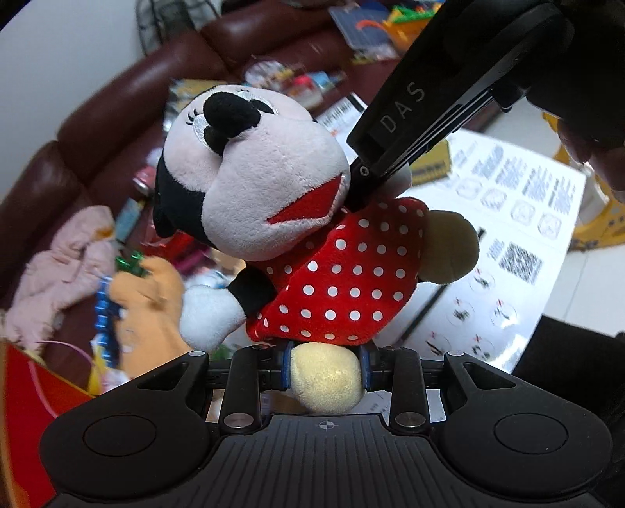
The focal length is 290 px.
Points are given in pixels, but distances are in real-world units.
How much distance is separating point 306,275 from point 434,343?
0.197m

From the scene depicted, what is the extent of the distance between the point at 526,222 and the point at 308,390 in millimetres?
339

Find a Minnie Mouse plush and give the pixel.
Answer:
(274, 203)

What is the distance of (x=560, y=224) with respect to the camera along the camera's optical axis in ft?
0.904

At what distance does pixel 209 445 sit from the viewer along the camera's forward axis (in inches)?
1.98

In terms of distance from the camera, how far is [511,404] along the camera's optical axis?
5.7 cm

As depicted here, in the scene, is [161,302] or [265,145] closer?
[265,145]

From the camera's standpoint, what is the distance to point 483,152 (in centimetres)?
38.8

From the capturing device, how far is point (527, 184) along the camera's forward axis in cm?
32.7

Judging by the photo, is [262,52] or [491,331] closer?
[491,331]

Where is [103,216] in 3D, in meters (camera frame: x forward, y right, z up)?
(0.649, -0.621, 0.133)

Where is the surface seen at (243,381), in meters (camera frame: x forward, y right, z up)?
(0.079, -0.023, -0.035)

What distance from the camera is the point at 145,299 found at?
236 mm

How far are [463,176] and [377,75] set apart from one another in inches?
25.95

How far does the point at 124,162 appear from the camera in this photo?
795mm

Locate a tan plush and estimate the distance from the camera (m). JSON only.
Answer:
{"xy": [152, 301], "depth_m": 0.228}

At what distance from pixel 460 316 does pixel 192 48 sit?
1170 mm

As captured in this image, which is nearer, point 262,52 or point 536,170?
point 536,170

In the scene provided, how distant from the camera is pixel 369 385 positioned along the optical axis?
0.098 meters
